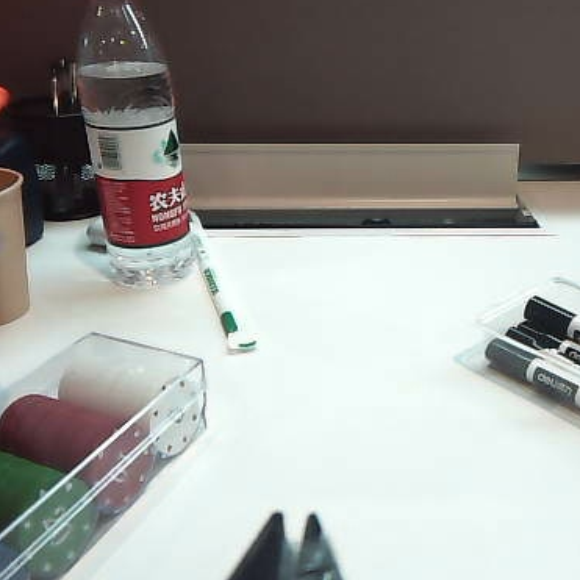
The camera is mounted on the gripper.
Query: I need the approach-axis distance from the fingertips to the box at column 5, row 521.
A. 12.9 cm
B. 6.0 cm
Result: A. 12.9 cm
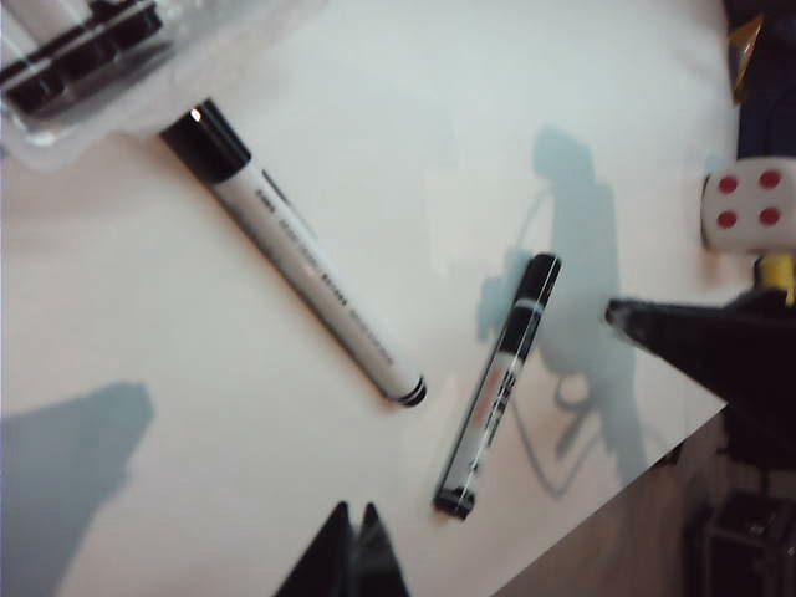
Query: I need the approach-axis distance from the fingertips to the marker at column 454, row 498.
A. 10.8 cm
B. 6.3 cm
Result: A. 10.8 cm
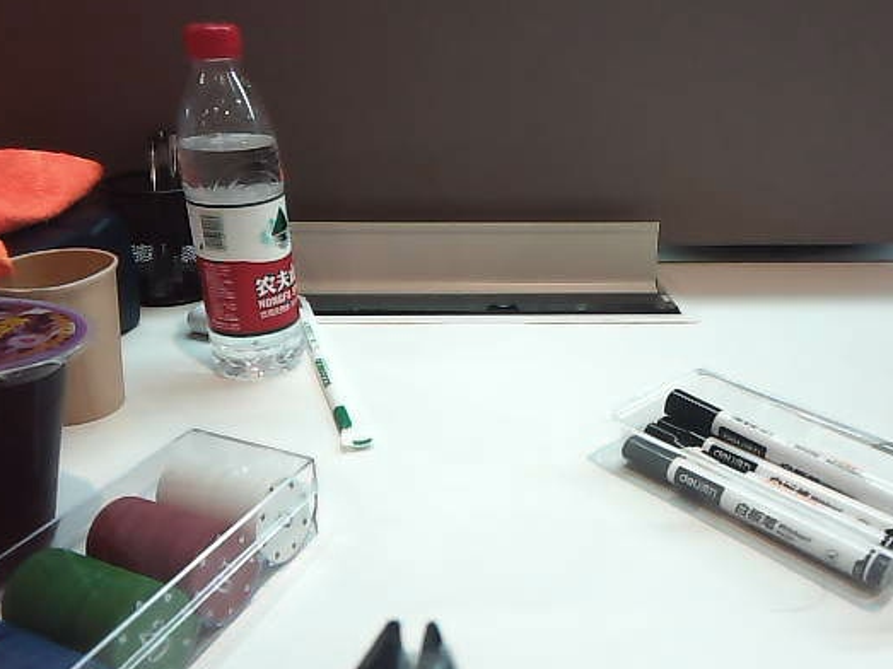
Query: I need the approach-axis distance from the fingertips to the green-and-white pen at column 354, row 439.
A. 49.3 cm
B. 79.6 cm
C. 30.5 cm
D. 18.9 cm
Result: C. 30.5 cm
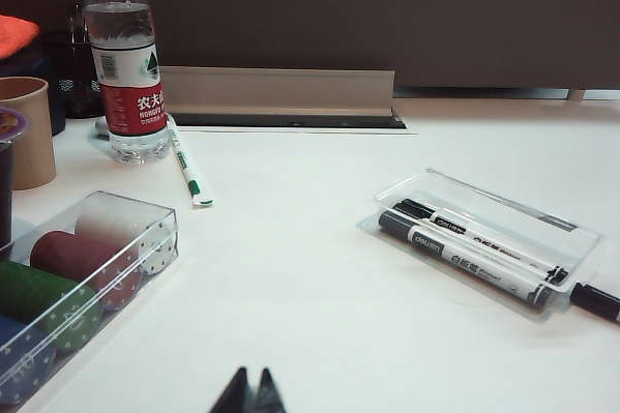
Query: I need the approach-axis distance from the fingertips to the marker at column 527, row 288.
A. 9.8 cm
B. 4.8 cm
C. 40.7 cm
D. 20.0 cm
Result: D. 20.0 cm
